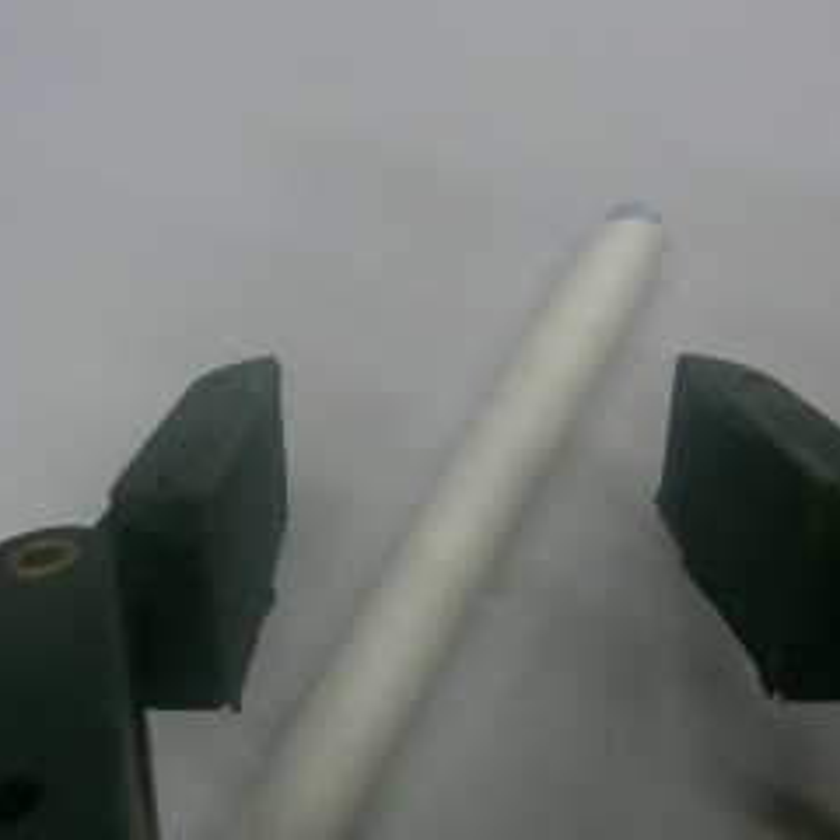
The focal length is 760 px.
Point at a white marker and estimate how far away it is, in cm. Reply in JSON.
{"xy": [355, 719], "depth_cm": 8.6}
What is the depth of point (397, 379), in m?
0.12
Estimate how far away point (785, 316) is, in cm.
12.8
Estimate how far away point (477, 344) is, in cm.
12.3
